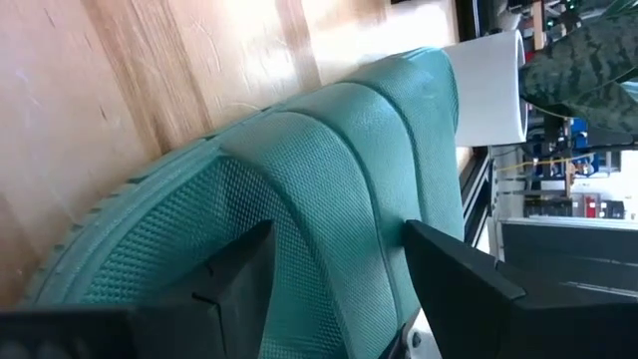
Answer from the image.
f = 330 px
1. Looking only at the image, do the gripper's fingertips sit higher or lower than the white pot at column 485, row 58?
Lower.
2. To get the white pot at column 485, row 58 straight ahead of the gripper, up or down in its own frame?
Up.
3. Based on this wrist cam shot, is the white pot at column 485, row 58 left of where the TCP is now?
Nope.
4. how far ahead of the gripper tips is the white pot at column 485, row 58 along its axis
7.3 in.
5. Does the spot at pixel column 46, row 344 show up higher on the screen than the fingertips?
Nope.
